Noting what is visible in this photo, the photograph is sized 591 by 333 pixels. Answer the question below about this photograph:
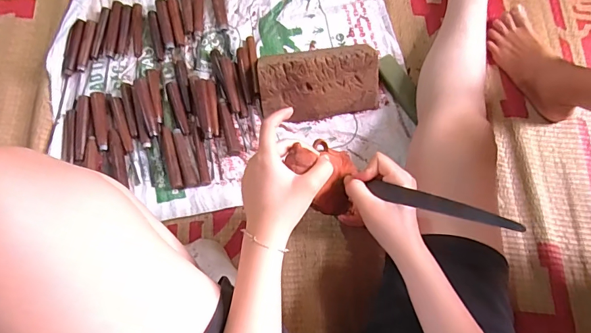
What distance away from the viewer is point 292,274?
0.620m

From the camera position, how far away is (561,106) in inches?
25.06

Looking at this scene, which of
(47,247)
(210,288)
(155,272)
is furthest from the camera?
(210,288)

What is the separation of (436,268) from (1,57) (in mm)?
859

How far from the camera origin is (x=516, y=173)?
65.5cm

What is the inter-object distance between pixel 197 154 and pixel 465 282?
460 mm

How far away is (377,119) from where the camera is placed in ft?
2.241

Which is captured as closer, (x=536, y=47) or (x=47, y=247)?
(x=47, y=247)

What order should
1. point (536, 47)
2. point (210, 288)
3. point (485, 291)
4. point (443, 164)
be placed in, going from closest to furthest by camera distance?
1. point (210, 288)
2. point (485, 291)
3. point (443, 164)
4. point (536, 47)

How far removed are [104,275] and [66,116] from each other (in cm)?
50.1

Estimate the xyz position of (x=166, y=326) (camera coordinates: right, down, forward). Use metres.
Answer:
(-0.110, 0.137, 0.331)

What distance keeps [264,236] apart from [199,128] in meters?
0.366

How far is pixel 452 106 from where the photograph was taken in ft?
1.878

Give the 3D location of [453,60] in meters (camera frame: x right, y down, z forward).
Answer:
(0.254, -0.171, 0.621)

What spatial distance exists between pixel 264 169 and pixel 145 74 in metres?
0.451

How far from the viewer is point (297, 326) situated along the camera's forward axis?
1.960ft

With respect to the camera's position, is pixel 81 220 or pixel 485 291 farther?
pixel 485 291

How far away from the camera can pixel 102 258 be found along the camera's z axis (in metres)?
0.306

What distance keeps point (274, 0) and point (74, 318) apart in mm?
657

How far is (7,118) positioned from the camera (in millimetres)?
716

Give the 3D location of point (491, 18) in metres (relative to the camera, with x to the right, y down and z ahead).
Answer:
(0.372, -0.280, 0.731)

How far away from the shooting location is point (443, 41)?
0.651m

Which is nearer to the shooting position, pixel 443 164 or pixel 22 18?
pixel 443 164
